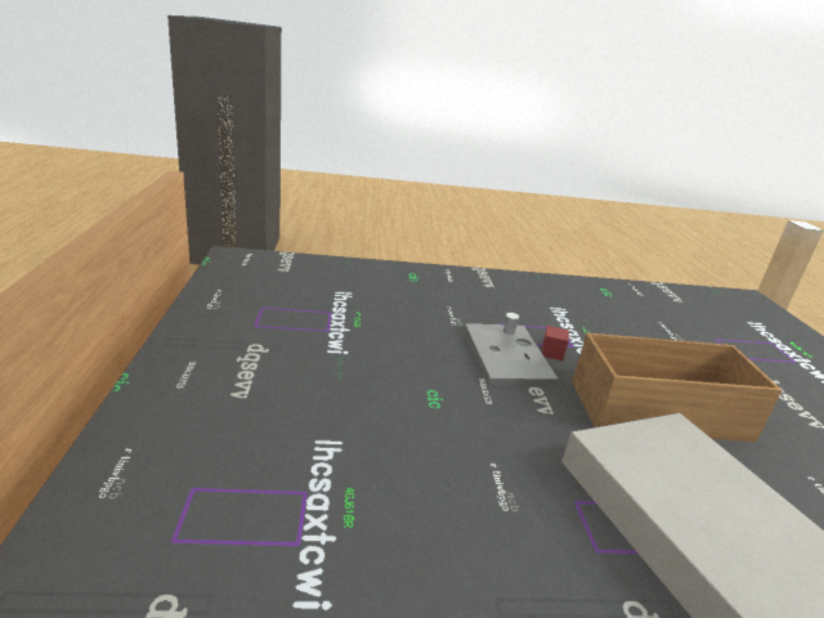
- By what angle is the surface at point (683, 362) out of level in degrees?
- 90°
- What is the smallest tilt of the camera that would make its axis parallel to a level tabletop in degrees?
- 27°
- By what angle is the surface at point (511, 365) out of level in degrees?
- 0°
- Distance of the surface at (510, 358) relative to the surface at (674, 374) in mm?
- 182 mm
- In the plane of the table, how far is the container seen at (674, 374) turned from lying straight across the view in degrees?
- 2°
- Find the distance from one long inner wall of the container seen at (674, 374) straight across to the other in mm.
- 78 mm
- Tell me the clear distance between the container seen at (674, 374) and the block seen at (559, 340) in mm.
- 44 mm
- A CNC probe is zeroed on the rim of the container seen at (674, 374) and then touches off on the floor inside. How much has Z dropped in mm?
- 61 mm
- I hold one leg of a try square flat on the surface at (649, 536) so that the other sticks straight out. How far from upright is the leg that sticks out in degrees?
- 90°
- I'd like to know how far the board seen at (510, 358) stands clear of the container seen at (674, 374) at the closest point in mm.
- 21 mm
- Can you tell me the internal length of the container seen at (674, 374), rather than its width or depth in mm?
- 161 mm
